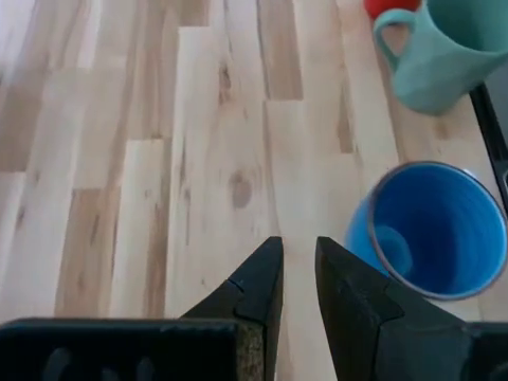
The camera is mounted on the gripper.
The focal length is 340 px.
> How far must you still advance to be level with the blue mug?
14.1 centimetres.
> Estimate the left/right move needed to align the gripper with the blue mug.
Roughly 11.9 centimetres to the right for the blue mug.
